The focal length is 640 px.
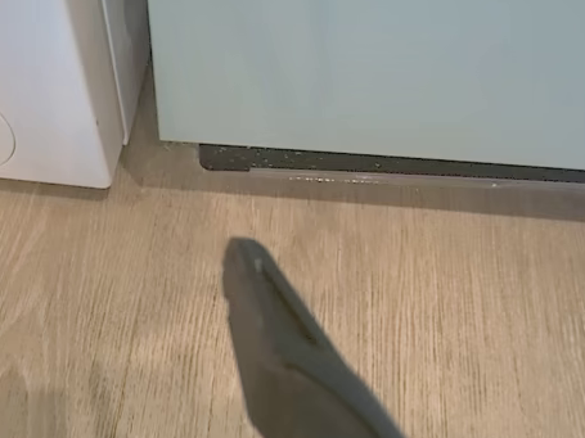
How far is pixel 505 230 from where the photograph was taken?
0.480 meters

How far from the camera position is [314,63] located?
1.035ft

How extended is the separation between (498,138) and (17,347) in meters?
0.305

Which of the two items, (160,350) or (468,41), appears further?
(160,350)

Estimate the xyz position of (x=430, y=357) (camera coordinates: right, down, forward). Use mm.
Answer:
(76, 82, 426)

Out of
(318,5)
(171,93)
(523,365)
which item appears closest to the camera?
(318,5)

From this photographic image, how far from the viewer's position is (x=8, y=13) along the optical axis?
10.56 inches

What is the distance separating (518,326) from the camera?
0.447 meters

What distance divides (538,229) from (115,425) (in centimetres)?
30.7

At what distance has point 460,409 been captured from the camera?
414 millimetres

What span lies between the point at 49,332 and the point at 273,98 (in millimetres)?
208

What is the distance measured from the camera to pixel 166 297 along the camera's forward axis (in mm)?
416

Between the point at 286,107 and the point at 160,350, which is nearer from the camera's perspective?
the point at 286,107

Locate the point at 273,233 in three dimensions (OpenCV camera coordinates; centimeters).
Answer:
(-1.5, 1.0, 45.4)

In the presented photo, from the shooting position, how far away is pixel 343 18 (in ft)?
0.951

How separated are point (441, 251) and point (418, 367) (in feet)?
0.274

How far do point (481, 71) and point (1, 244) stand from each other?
12.38 inches

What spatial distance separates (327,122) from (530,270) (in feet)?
0.618

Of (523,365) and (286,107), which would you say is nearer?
(286,107)

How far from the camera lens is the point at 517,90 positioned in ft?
1.099

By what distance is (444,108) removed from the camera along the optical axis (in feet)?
1.137

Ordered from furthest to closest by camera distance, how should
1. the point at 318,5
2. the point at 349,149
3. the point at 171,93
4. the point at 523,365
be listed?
the point at 523,365, the point at 349,149, the point at 171,93, the point at 318,5

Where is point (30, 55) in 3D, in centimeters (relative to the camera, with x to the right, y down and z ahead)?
(-13.0, -8.3, 29.6)
